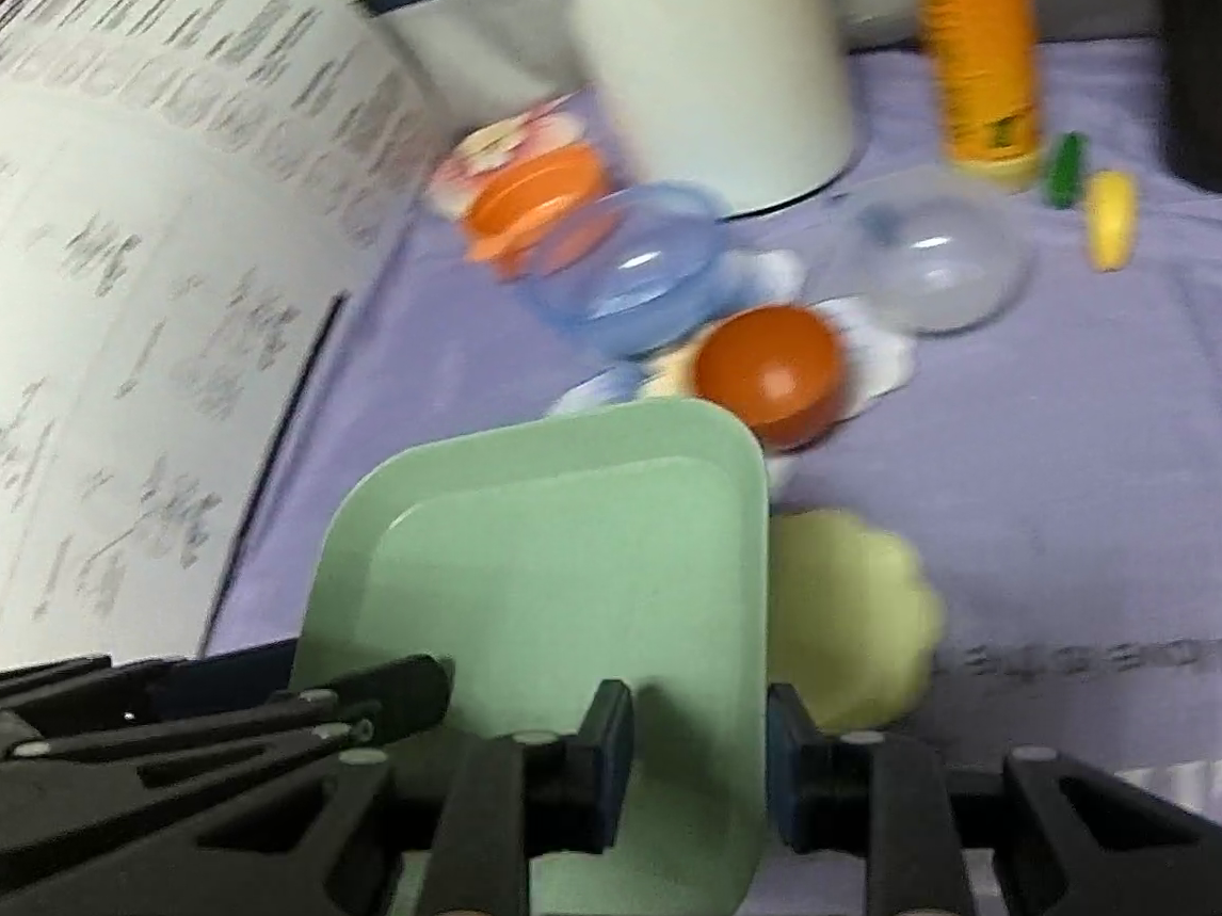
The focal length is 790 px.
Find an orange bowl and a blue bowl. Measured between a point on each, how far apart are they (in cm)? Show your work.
Orange bowl: pixel (771, 365), depth ~ 33.3 cm
Blue bowl: pixel (629, 274), depth ~ 43.1 cm
Offset across the image ~ 9.8 cm
Depth offset = 43.1 - 33.3 = 9.8 cm
Straight-line distance = sqrt(offset across the image**2 + depth offset**2) = sqrt(9.8**2 + 9.8**2) = 13.9 cm
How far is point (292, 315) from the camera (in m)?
0.472
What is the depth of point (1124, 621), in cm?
23.9
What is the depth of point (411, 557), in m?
0.212
